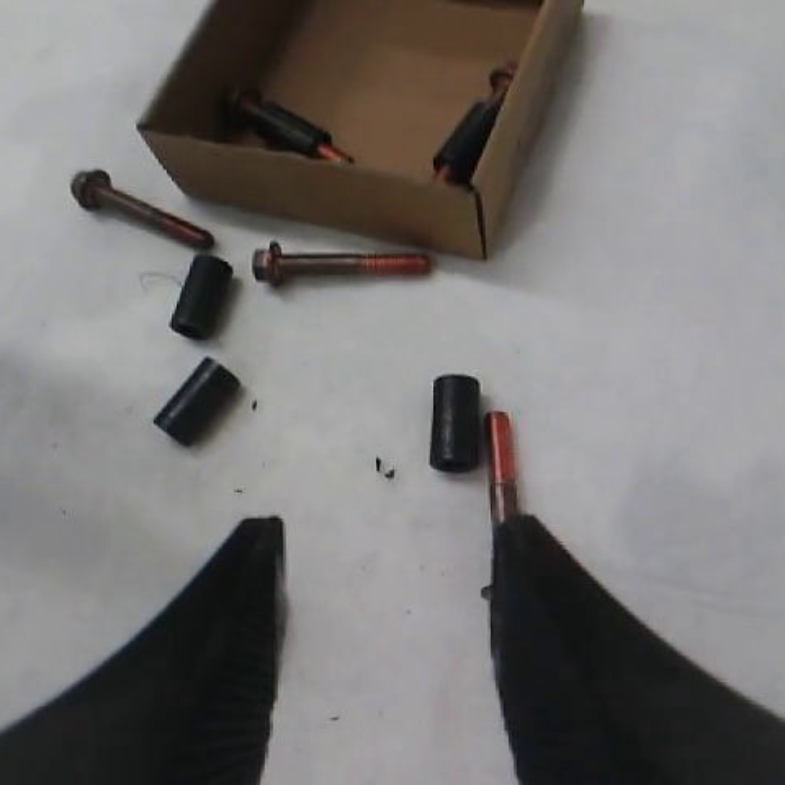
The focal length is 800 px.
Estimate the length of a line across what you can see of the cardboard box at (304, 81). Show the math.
True span ≈ 15.4 cm
Opposite edges: (180, 54), (535, 131)
Apparent span = √((535 - 180)² + (131 - 54)²) = 363 px
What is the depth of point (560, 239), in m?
0.329
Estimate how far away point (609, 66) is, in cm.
36.4
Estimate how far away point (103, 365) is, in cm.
34.0
